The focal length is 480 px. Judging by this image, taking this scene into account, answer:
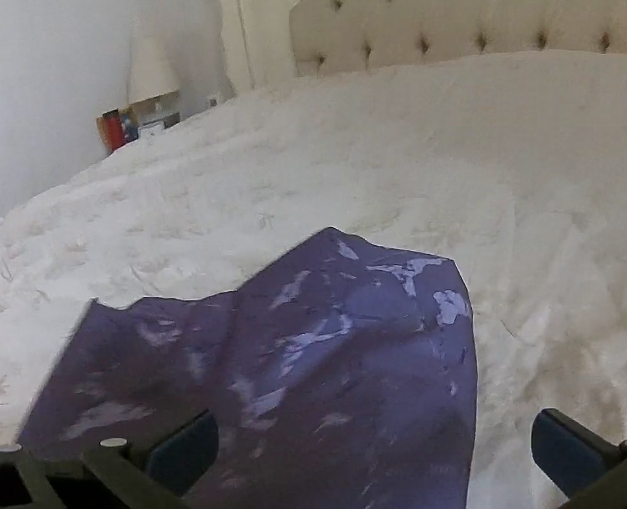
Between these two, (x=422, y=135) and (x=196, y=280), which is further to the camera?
(x=422, y=135)

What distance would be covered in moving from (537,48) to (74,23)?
1551 millimetres

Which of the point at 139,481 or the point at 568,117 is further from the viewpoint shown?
the point at 568,117

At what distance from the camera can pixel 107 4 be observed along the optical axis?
5.198 ft

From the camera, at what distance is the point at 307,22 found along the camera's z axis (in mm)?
1323

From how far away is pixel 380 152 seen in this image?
0.730 meters

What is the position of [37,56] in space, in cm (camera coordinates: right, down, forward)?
(-99.7, -72.6, 141.5)

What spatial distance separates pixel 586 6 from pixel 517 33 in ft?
0.606

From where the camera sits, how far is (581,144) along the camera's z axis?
0.572 meters

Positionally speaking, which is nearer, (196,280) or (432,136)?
(196,280)

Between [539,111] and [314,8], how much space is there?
0.845 metres

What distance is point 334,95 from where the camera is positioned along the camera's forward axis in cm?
110.6

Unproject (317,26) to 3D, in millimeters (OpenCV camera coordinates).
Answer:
(-6, -671, 1311)

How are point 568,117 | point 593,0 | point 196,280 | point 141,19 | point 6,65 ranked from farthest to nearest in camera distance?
point 141,19, point 6,65, point 593,0, point 568,117, point 196,280

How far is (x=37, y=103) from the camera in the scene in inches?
57.18

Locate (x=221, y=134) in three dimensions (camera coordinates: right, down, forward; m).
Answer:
(-0.222, -0.285, 1.108)

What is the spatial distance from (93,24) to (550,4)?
5.083 feet

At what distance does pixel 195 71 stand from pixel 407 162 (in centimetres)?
130.8

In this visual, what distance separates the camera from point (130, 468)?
3.13 inches

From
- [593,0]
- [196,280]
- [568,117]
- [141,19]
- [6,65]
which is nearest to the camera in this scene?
[196,280]

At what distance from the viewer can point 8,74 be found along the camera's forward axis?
52.95 inches

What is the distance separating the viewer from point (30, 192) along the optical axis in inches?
58.18

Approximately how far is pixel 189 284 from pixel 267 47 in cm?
121.4
